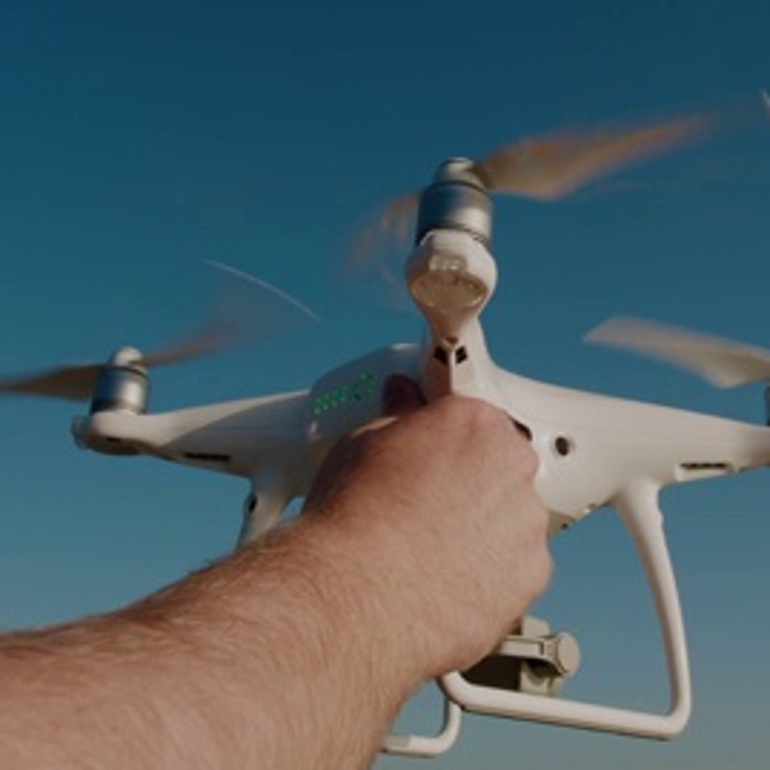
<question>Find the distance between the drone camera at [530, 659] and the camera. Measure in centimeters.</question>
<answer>53 centimeters.</answer>
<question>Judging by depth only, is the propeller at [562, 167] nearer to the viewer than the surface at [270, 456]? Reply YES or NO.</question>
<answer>YES</answer>
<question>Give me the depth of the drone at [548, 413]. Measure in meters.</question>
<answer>Somewhere near 0.59 meters.</answer>
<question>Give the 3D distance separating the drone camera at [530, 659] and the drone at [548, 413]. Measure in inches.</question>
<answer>The distance is about 5 inches.</answer>
